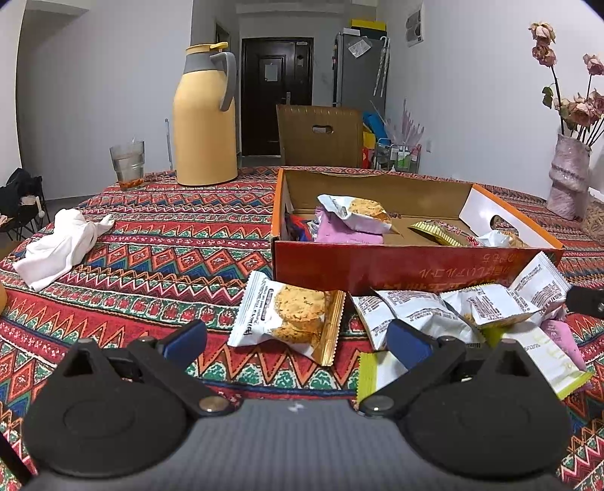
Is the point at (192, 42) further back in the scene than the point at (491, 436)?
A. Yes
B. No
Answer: A.
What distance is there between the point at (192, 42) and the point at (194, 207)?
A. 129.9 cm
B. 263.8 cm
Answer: B.
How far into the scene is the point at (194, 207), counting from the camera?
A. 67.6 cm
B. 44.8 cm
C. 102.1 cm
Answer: B.
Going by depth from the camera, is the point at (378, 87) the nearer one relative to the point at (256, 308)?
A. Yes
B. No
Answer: B.
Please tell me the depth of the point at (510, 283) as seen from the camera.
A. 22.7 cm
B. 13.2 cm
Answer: A.
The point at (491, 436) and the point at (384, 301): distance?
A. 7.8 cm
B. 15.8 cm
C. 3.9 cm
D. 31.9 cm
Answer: B.
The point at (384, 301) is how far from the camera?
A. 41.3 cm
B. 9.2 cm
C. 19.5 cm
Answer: C.
